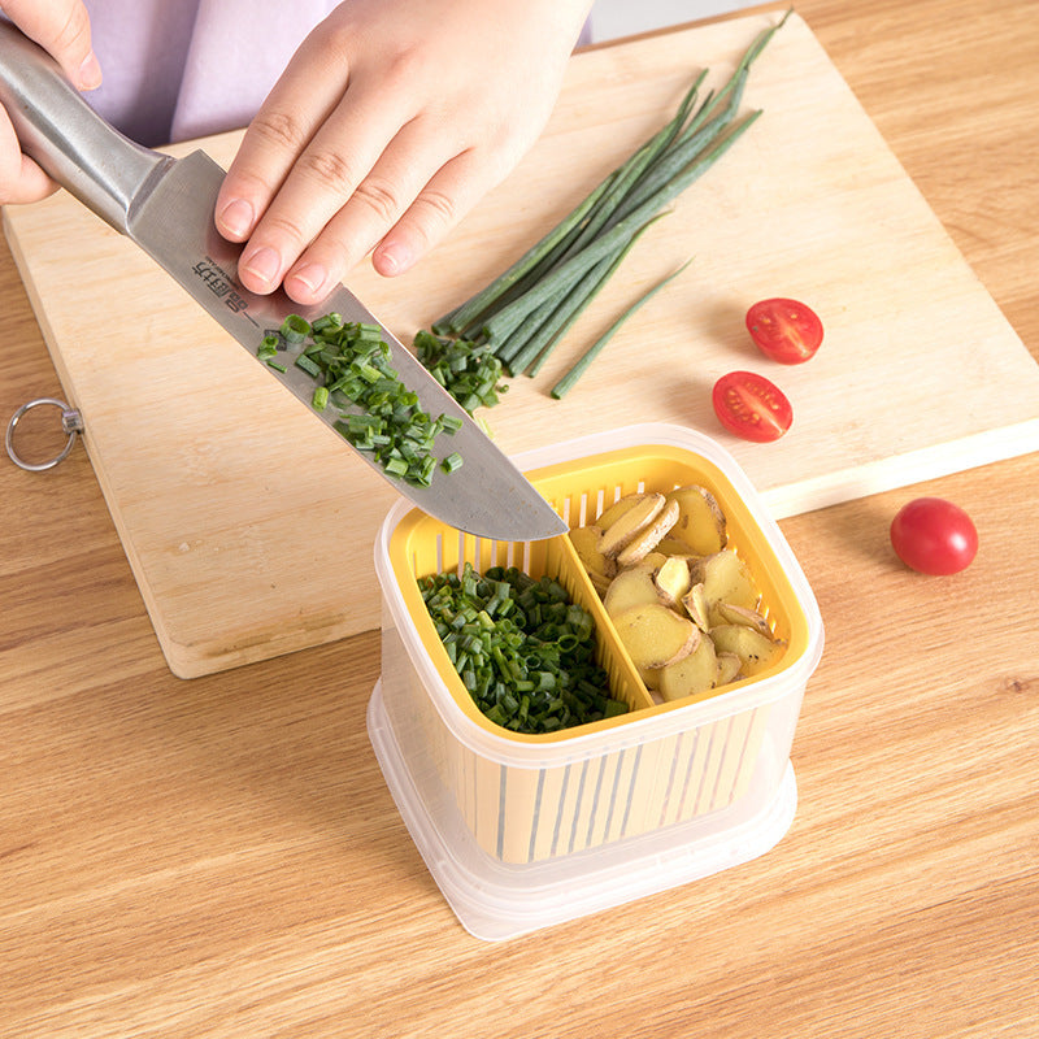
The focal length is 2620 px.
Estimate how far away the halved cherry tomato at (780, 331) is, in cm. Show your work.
Endpoints: (747, 330), (823, 330)
Real size ≈ 2.9 cm
Size in the image = 823 - 747 = 76 px
Depth = focal length · real size / size in the image = 2620 · 2.9 / 76 = 100.0 cm
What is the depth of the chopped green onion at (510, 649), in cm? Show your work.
Endpoints: (491, 567), (558, 731)
Real size ≈ 5.8 cm
Size in the image = √((558 - 491)² + (731 - 567)²) = 177 px
Depth = focal length · real size / size in the image = 2620 · 5.8 / 177 = 85.9 cm
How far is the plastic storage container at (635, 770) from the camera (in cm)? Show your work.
Endpoints: (597, 433), (594, 910)
Real size ≈ 15.9 cm
Size in the image = √((597 - 594)² + (910 - 433)²) = 477 px
Depth = focal length · real size / size in the image = 2620 · 15.9 / 477 = 87.3 cm
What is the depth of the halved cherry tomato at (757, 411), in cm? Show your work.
Endpoints: (713, 407), (791, 407)
Real size ≈ 2.9 cm
Size in the image = 791 - 713 = 78 px
Depth = focal length · real size / size in the image = 2620 · 2.9 / 78 = 97.4 cm
